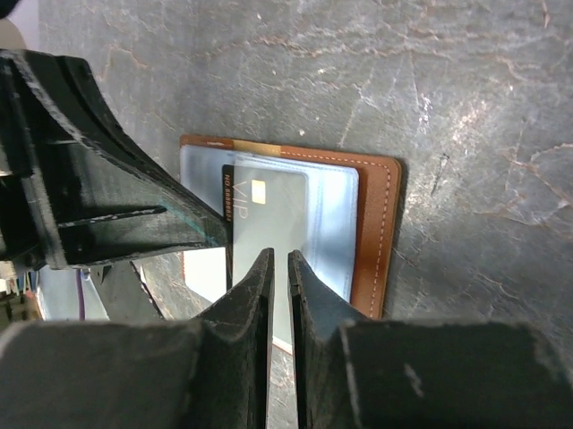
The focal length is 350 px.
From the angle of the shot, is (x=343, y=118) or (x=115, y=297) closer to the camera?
(x=343, y=118)

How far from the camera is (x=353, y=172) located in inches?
5.41

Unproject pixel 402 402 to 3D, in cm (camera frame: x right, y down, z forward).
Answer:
(1.0, 1.6, 2.9)

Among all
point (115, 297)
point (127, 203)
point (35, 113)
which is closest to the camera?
point (35, 113)

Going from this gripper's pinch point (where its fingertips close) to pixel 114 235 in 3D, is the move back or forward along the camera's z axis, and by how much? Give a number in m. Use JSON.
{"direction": "forward", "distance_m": 0.032}

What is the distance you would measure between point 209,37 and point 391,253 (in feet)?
0.521

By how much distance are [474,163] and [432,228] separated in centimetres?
2.6

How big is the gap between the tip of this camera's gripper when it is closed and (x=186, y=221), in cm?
5.9

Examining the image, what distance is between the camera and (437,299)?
0.125m

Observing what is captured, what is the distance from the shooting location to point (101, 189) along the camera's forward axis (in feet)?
0.562

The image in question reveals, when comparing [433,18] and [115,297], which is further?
[115,297]

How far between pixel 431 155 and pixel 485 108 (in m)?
0.021

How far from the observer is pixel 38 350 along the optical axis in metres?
0.032

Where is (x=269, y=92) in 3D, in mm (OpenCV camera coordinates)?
(-8, -61, 172)

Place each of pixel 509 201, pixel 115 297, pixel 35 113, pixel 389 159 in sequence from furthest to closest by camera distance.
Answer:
pixel 115 297 > pixel 35 113 > pixel 389 159 > pixel 509 201

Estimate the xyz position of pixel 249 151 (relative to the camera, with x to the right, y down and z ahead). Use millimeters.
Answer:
(-18, -33, 182)

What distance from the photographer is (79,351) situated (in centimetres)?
3.2

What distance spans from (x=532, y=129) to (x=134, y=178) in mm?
160

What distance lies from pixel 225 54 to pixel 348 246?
0.127m

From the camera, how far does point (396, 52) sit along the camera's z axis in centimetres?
12.3

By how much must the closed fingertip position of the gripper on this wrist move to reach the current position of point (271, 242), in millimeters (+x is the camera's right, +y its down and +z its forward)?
(-4, -4, 23)

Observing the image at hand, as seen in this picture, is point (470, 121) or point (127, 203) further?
point (127, 203)

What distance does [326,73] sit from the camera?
0.146 meters

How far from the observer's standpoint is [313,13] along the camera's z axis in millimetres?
146

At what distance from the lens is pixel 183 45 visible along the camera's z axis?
22.2 cm

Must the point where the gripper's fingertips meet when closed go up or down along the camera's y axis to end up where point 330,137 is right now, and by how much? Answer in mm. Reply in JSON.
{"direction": "up", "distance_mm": 51}

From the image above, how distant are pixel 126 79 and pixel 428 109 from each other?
0.866ft
